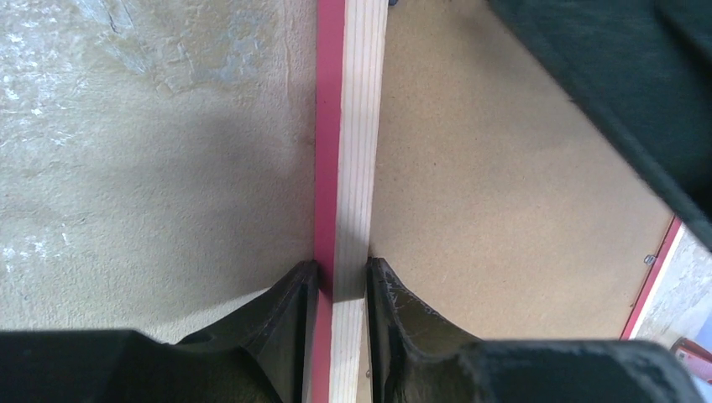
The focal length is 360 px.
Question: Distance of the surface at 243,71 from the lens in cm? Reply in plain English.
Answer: Close to 11.1 centimetres.

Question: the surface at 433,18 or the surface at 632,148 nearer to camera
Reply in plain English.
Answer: Should be the surface at 632,148.

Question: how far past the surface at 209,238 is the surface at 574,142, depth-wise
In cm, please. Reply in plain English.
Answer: By about 7.8 centimetres.

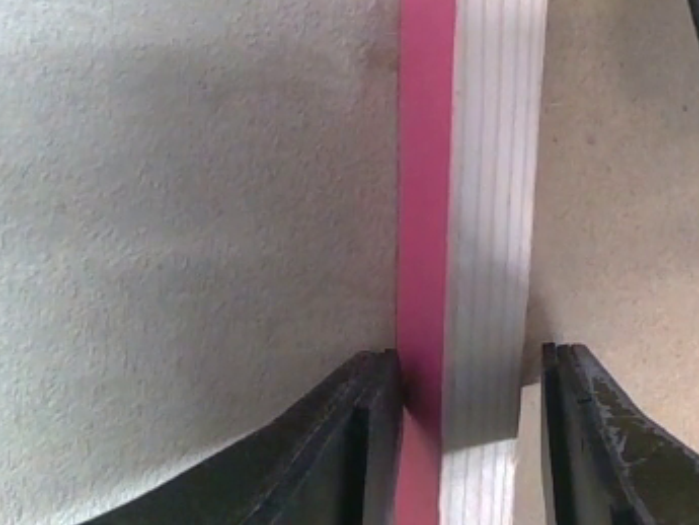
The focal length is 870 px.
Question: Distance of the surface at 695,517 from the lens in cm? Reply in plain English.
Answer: Close to 7.4 centimetres.

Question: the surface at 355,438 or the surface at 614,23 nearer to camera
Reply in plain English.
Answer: Should be the surface at 355,438.

